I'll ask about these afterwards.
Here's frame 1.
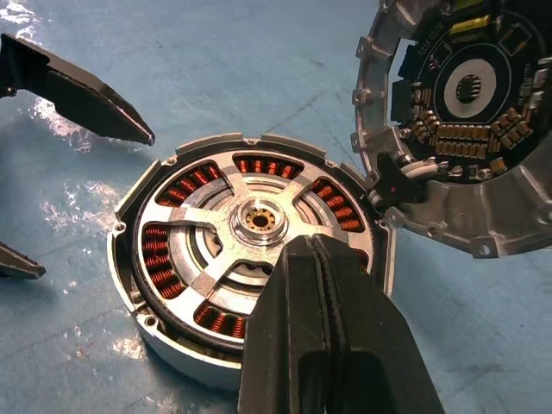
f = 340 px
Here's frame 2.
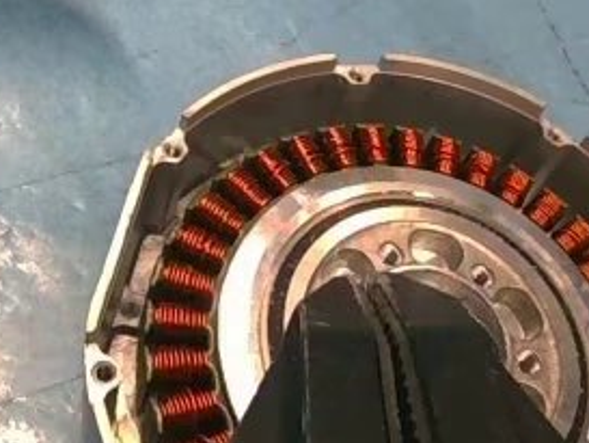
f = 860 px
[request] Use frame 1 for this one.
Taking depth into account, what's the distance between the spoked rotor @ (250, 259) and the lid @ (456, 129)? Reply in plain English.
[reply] Measured in 3D, the distance from the spoked rotor @ (250, 259) to the lid @ (456, 129) is 76 millimetres.
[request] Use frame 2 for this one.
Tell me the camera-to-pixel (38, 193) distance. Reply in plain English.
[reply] Measured from the camera, pixel (38, 193) is 154 millimetres away.
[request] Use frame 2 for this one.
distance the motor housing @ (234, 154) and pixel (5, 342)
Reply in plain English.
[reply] The estimated distance from pixel (5, 342) to the motor housing @ (234, 154) is 51 millimetres.
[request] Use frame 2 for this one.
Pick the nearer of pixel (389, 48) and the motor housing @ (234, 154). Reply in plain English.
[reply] When pixel (389, 48) and the motor housing @ (234, 154) are compared by distance to the camera, the closer is the motor housing @ (234, 154).
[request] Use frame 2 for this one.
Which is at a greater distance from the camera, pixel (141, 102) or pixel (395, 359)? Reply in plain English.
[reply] Seen from the camera, of pixel (141, 102) and pixel (395, 359) the further one is pixel (141, 102).
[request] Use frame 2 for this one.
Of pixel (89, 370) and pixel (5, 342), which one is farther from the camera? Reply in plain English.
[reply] From the camera's viewpoint, the farther of pixel (5, 342) and pixel (89, 370) is pixel (5, 342).
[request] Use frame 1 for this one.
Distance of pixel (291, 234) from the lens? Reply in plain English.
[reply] Pixel (291, 234) lies at roughly 116 millimetres from the camera.
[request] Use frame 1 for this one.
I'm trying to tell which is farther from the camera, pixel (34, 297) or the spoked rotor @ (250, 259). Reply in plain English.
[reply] Of pixel (34, 297) and the spoked rotor @ (250, 259), the camera is farther from pixel (34, 297).
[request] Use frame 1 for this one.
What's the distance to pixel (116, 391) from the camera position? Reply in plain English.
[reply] Along the camera's viewing axis, pixel (116, 391) is 113 millimetres out.
